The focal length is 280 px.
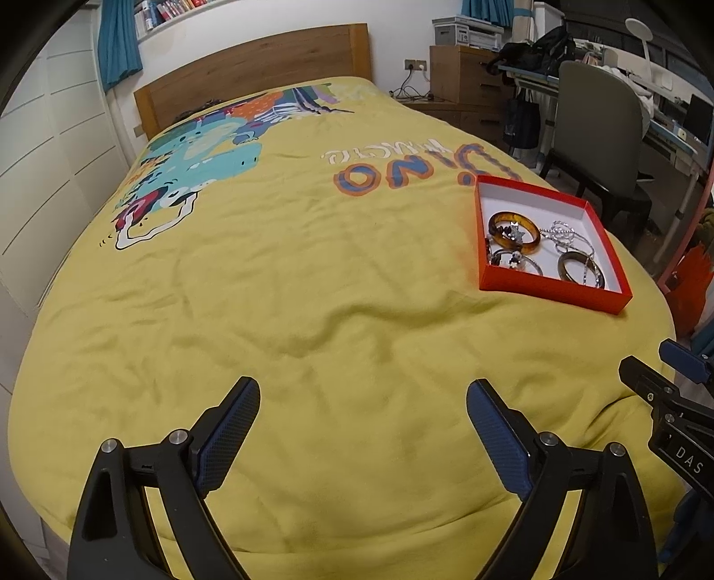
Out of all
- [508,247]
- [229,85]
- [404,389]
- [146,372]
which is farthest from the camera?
[229,85]

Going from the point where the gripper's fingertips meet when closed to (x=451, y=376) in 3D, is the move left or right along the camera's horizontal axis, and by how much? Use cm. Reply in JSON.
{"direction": "right", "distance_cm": 7.2}

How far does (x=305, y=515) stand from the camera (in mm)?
154

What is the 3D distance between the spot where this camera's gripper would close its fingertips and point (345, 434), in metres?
0.086

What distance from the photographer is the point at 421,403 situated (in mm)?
199

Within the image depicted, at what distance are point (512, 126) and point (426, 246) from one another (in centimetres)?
163.8

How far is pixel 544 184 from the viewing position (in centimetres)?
44.6

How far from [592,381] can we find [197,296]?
0.437 metres

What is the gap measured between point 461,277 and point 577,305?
0.145 meters

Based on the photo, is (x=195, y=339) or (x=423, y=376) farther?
(x=195, y=339)

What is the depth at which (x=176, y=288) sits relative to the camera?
1.006 feet

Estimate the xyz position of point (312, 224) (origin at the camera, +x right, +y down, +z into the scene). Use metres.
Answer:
(-0.068, -0.107, 0.357)

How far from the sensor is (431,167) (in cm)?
43.9

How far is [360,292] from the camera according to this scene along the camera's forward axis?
276mm

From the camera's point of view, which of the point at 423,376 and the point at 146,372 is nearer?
the point at 423,376

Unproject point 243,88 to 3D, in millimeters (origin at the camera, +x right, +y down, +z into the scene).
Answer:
(-747, -1353, 1201)

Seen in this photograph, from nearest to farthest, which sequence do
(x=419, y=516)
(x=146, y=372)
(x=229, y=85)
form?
(x=419, y=516) < (x=146, y=372) < (x=229, y=85)

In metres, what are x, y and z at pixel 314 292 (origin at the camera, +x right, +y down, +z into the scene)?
(-0.050, -0.012, 0.281)

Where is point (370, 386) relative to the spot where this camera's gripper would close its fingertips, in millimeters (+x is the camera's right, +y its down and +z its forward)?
(7, 31, 82)

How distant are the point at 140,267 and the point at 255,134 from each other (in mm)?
680

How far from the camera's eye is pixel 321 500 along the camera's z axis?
0.159 meters

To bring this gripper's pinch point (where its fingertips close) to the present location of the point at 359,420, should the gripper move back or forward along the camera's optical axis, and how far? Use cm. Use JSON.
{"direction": "forward", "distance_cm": 6.4}

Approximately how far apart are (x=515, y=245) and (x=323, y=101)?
4.014 ft

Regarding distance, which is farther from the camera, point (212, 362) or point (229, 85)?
point (229, 85)

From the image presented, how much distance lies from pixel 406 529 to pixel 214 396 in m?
0.199

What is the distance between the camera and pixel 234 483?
0.548 feet

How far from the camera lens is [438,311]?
25.8cm
